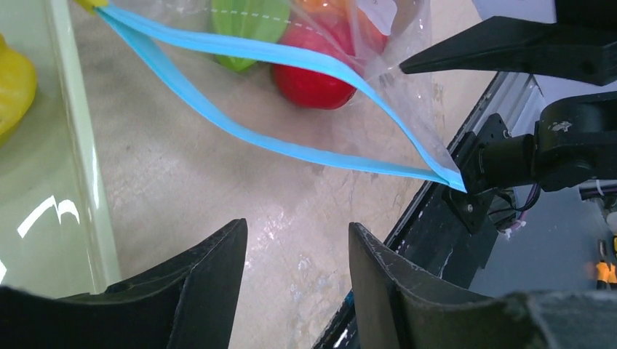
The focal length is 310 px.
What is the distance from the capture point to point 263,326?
0.767 ft

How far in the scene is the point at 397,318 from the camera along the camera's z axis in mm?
64

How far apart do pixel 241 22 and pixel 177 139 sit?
9.2 centimetres

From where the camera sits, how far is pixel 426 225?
350 millimetres

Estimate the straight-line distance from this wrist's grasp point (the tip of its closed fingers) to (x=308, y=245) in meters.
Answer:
0.124

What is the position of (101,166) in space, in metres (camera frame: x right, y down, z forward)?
(-0.132, -0.006, 0.194)

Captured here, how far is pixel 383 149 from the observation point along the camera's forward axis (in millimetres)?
338

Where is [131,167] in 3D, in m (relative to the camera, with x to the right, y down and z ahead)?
(-0.118, -0.005, 0.203)

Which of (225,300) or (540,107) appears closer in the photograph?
(225,300)

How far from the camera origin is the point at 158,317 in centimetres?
6.3

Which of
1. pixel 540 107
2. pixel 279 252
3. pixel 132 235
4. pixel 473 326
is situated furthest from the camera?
pixel 540 107

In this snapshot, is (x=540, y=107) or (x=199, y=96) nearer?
(x=199, y=96)

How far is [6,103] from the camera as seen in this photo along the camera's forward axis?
14.4 centimetres

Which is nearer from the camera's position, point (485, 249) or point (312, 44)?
point (312, 44)

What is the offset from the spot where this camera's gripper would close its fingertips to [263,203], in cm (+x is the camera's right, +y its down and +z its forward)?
(-3.2, -0.2, 10.2)

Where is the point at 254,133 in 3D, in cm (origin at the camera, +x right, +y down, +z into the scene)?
(-3.8, -2.7, 20.4)

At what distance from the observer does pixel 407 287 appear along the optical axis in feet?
0.241

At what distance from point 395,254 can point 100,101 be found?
0.670 ft

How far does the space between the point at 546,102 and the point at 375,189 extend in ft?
1.646

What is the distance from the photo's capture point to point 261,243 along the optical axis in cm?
24.4

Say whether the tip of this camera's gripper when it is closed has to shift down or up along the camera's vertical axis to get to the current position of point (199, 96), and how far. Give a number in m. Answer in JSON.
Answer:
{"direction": "up", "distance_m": 0.072}

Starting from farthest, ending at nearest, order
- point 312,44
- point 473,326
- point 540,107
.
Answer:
point 540,107 → point 312,44 → point 473,326

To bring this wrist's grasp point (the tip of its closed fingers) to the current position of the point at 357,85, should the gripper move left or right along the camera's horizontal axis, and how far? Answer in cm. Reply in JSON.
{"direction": "right", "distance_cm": 3.1}

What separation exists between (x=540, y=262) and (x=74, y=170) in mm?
586

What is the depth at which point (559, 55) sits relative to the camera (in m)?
0.163

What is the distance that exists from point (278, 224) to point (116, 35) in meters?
0.177

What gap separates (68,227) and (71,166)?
0.036m
